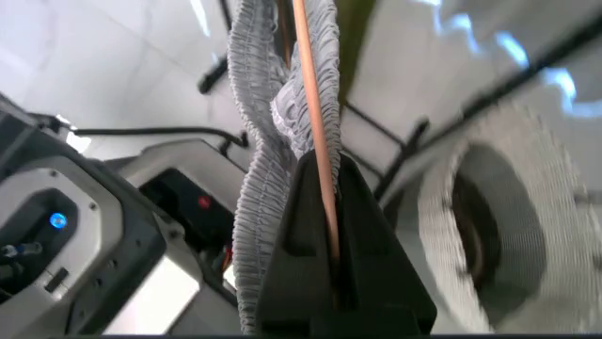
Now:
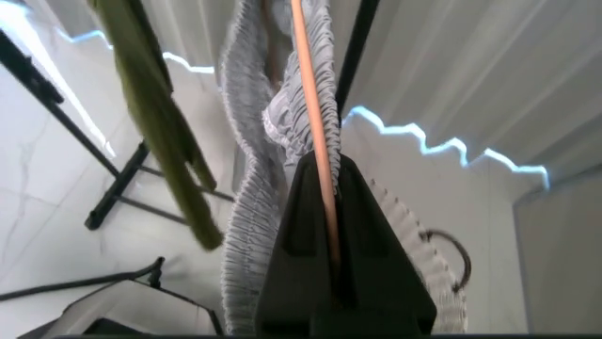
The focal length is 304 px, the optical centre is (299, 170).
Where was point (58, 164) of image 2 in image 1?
[178, 18]
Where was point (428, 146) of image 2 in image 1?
[572, 104]
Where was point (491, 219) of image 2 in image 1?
out of view
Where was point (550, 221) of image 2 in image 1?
out of view
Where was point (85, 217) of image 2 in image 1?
[198, 78]
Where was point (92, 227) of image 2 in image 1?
[203, 90]
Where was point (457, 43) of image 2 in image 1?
out of view
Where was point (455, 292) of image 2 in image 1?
[594, 265]
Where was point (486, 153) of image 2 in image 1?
out of view
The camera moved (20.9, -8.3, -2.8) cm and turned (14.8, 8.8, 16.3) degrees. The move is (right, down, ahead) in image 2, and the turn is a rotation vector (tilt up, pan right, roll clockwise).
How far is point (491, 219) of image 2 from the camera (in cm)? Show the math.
In image 1: out of view, so can't triangulate
Depth ~ 128.8 cm
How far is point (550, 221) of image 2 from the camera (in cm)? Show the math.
In image 1: out of view, so can't triangulate
Depth ~ 117.9 cm
